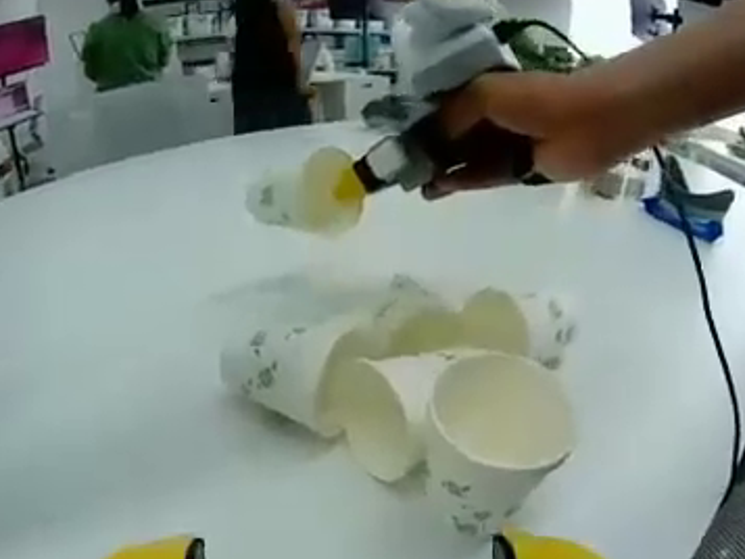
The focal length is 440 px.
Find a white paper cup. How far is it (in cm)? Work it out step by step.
Pixel: (295, 195)
Edge pixels: (293, 167), (320, 233)
Size in pixels = √((320 − 293)² + (233 − 167)²) = 71 px
True size ≈ 5.9 cm
Distance = focal length × true size / size in pixels = 440 × 5.9 / 71 = 36.6 cm
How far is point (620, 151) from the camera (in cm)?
22.0
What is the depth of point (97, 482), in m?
0.251
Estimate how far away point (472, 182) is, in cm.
30.7
